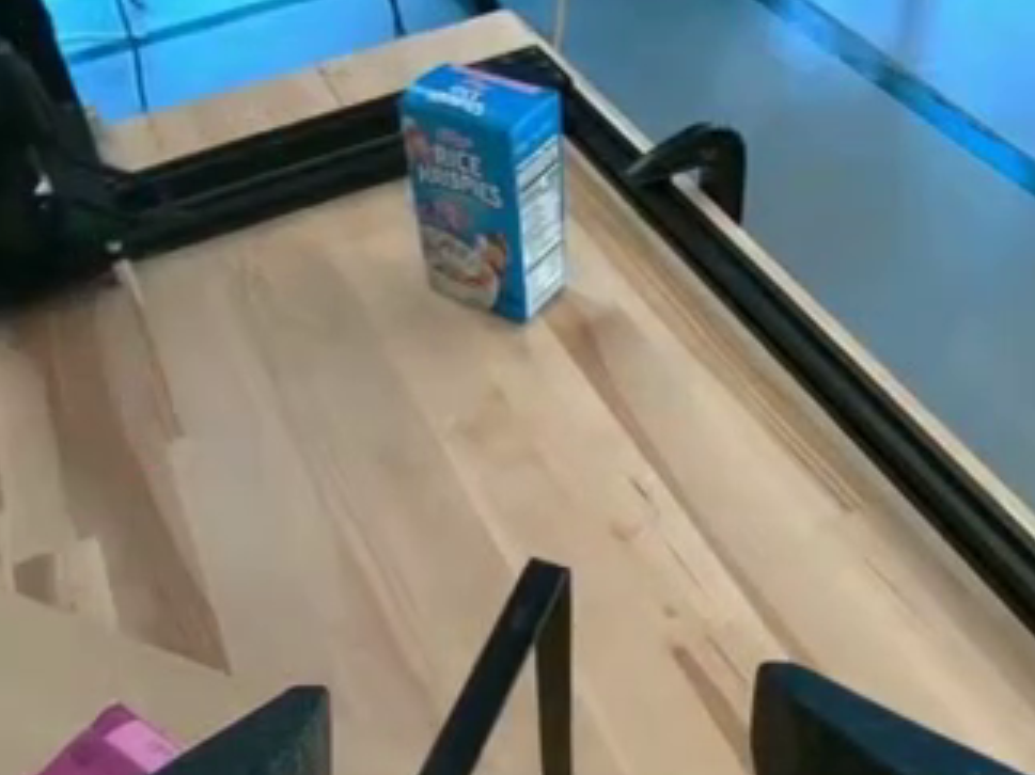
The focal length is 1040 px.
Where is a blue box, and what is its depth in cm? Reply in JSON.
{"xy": [482, 123], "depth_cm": 51.1}
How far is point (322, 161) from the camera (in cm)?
70.6
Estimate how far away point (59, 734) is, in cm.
40.4
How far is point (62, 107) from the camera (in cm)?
73.7
